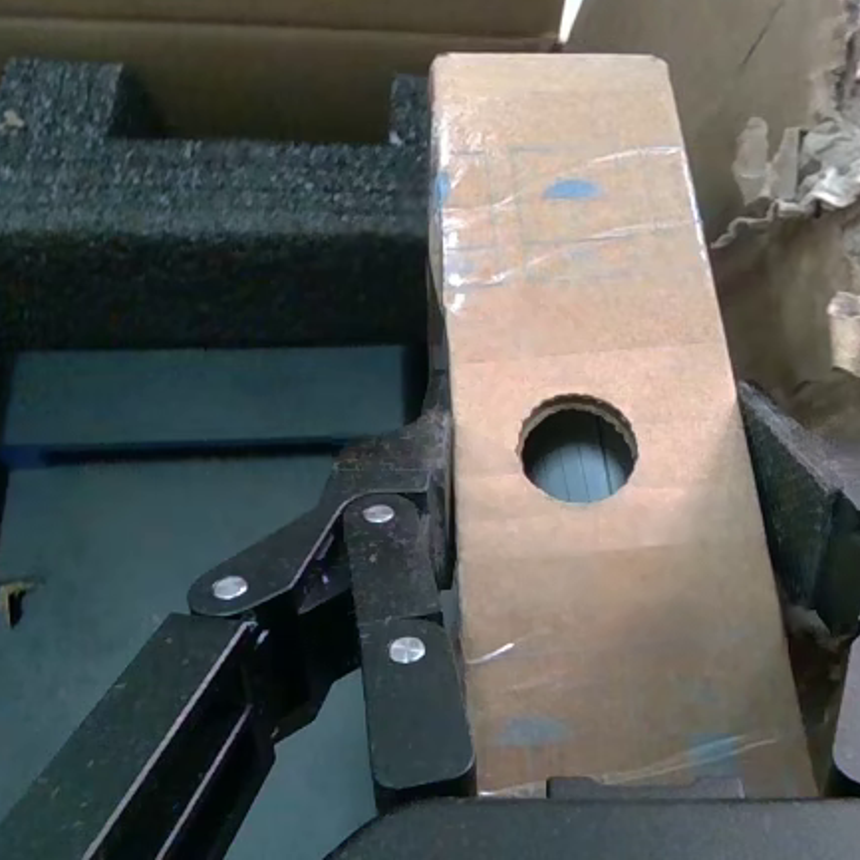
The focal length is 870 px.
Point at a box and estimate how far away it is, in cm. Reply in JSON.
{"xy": [622, 626], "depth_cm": 12.9}
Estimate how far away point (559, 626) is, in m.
0.13
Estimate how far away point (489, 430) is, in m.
0.14
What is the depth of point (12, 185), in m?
0.28
